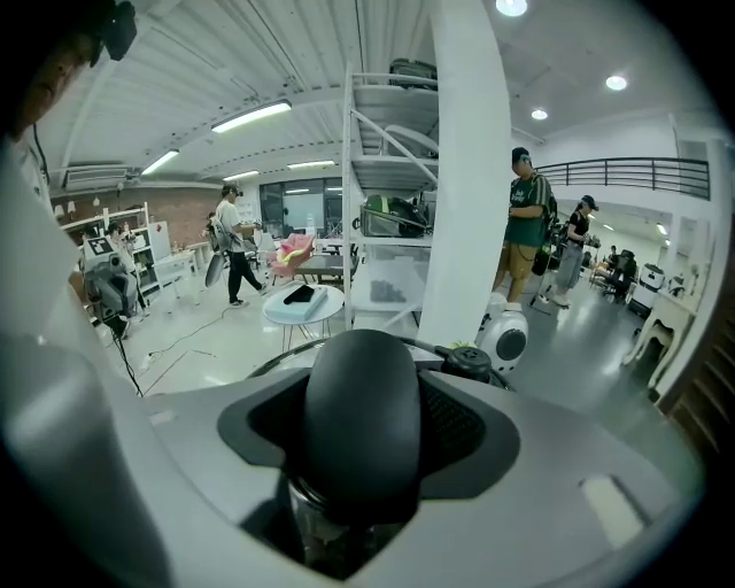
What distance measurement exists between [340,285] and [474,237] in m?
1.830

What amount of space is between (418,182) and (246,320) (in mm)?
2393

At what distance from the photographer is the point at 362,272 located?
45.03 inches

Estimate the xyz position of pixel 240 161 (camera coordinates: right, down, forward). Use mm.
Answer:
(-3529, -3515, 3491)

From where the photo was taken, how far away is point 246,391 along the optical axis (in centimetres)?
6.7

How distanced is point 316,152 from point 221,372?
4.816 metres

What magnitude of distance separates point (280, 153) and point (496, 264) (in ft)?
17.034

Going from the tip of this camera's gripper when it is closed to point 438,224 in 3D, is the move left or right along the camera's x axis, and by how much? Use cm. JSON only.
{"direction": "right", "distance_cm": 33.1}

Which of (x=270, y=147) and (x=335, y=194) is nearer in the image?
(x=270, y=147)

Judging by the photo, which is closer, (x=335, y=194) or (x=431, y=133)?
(x=431, y=133)

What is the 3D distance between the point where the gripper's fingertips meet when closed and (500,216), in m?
0.795

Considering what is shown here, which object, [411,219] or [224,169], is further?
[224,169]

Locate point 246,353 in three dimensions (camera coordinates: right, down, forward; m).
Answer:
(-1.179, 0.624, 1.418)

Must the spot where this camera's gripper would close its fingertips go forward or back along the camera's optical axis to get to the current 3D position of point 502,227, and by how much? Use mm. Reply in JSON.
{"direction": "forward", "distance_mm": 486}

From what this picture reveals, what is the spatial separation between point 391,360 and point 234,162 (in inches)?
242.33

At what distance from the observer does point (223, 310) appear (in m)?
2.084

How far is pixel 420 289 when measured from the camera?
1090 millimetres

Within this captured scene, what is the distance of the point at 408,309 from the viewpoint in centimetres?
105.4

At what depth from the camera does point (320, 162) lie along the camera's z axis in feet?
12.622

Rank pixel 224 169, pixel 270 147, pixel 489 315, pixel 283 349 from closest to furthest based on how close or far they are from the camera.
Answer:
pixel 489 315 → pixel 283 349 → pixel 270 147 → pixel 224 169

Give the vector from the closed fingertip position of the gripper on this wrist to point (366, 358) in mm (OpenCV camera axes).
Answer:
(6, -11, -6)

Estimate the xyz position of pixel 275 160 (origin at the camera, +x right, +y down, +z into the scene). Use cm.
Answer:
(-258.6, -355.5, 381.2)

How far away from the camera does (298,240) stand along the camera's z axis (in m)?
3.032

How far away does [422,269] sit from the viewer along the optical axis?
104.1 cm

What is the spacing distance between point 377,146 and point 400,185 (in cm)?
52.1

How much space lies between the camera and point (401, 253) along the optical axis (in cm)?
102.9

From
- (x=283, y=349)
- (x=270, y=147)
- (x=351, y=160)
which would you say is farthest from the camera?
(x=270, y=147)
